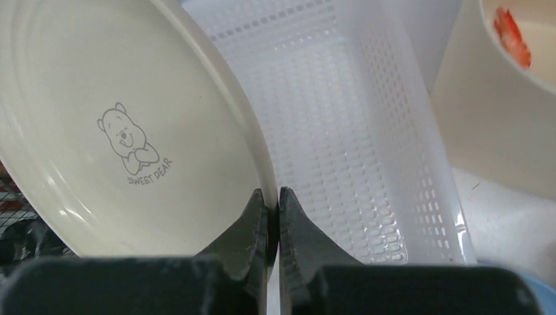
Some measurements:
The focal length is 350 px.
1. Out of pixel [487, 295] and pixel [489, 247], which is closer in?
pixel [487, 295]
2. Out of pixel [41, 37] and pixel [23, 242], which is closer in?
pixel [41, 37]
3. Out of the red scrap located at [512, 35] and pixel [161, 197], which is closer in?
pixel [161, 197]
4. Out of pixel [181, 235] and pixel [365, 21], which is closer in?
pixel [181, 235]
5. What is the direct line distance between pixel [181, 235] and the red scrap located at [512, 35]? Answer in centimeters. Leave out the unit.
36.9
